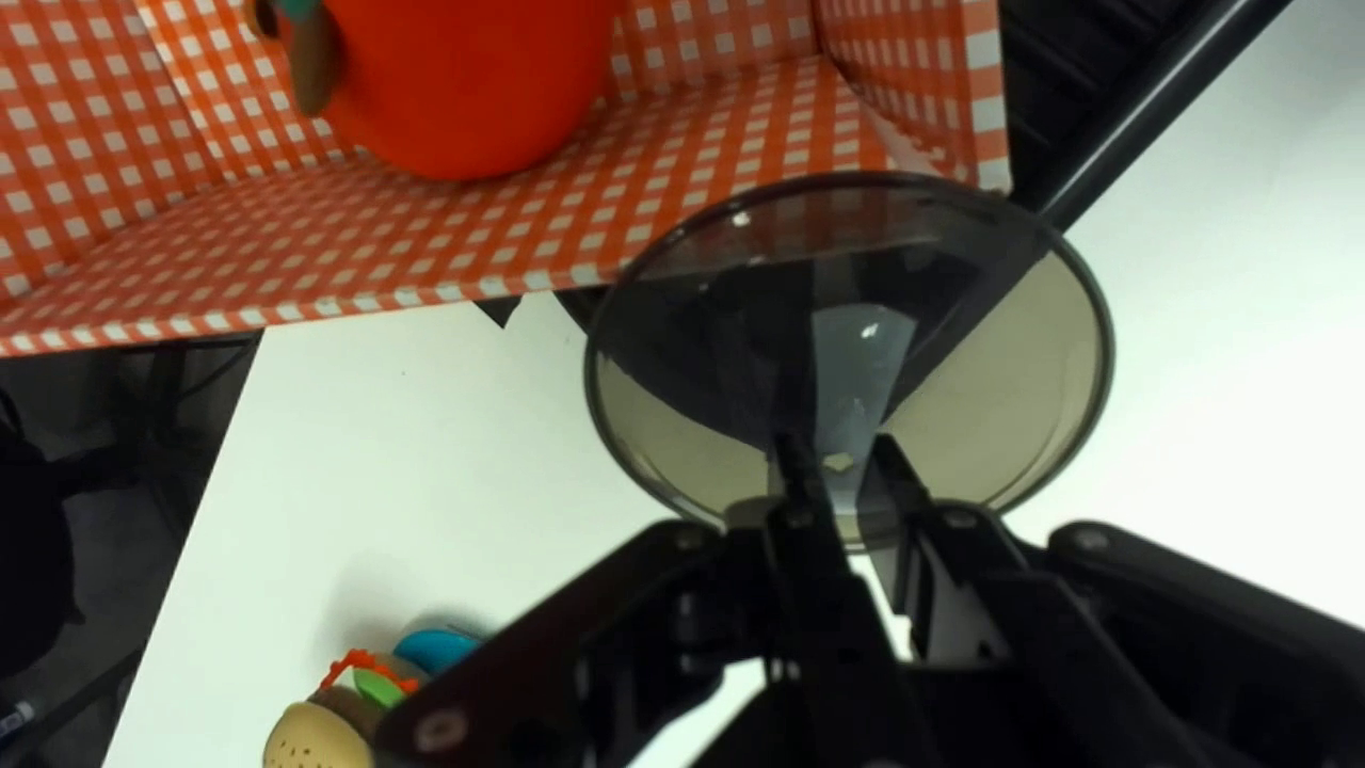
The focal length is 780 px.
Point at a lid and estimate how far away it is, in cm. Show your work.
Pixel: (860, 305)
Opposite edges: (594, 420), (1099, 296)
Apparent span = √((1099 - 594)² + (420 - 296)²) = 520 px
Actual span ≈ 11.1 cm
Depth = focal length · actual span / apparent span = 780 · 11.1 / 520 = 16.6 cm
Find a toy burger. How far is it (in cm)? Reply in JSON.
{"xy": [328, 723], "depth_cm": 33.9}
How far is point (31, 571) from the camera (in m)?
1.236
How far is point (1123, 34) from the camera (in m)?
0.206
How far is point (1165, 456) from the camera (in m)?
0.232
